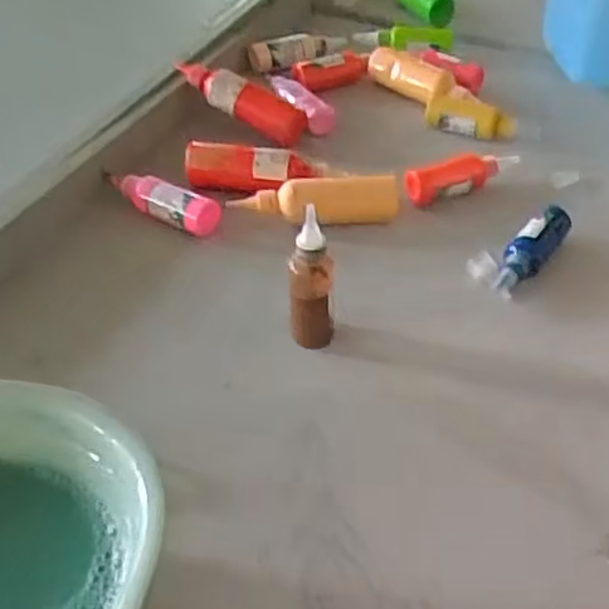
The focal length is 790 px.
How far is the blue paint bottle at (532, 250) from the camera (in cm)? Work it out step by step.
Edge pixels: (564, 209), (495, 289)
True size ≈ 8.5 cm
Size in the image = sqrt((564 - 495)^2 + (289 - 209)^2) = 106 px
Depth = focal length * true size / size in the image = 790 * 8.5 / 106 = 63.3 cm
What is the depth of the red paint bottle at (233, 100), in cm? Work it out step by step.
Edge pixels: (178, 64), (303, 135)
True size ≈ 13.6 cm
Size in the image = sqrt((303 - 178)^2 + (135 - 64)^2) = 144 px
Depth = focal length * true size / size in the image = 790 * 13.6 / 144 = 74.6 cm
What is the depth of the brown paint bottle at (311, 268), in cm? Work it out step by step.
Edge pixels: (309, 204), (311, 350)
True size ≈ 9.9 cm
Size in the image = sqrt((311 - 309)^2 + (350 - 204)^2) = 146 px
Depth = focal length * true size / size in the image = 790 * 9.9 / 146 = 53.6 cm
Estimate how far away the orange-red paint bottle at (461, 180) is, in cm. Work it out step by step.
Edge pixels: (404, 192), (519, 158)
True size ≈ 10.8 cm
Size in the image = sqrt((519 - 404)^2 + (192 - 158)^2) = 120 px
Depth = focal length * true size / size in the image = 790 * 10.8 / 120 = 71.1 cm
